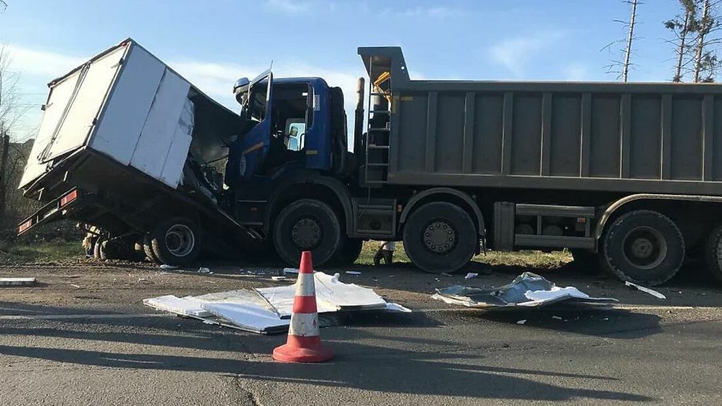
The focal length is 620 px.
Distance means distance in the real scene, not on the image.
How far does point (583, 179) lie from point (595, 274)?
207cm

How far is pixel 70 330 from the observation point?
5255 millimetres

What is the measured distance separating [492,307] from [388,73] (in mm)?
4583

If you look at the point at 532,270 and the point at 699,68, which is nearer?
the point at 532,270

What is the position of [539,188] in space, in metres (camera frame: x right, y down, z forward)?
(2.59, -0.22, 9.08)

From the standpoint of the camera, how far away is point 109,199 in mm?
8669

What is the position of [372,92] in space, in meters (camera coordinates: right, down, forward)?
(0.17, -1.72, 9.64)

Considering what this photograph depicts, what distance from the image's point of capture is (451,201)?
31.2 ft

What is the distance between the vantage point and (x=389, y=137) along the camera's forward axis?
945 centimetres

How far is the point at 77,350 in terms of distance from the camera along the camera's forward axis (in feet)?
15.1

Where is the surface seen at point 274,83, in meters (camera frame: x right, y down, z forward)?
(-1.37, -1.89, 9.82)

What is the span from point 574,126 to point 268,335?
5.87 meters

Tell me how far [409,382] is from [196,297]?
10.8 ft

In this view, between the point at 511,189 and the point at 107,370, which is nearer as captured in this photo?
the point at 107,370

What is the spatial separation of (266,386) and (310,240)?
5902 mm

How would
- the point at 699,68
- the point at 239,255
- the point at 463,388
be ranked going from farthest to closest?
the point at 699,68 > the point at 239,255 > the point at 463,388

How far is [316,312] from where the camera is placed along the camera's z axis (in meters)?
4.54

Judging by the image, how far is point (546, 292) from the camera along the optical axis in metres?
6.46

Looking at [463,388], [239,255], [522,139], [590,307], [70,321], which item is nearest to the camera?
[463,388]

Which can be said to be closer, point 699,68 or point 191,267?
point 191,267

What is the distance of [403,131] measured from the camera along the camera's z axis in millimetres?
9398

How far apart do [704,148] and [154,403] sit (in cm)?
815

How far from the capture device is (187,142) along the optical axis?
896cm
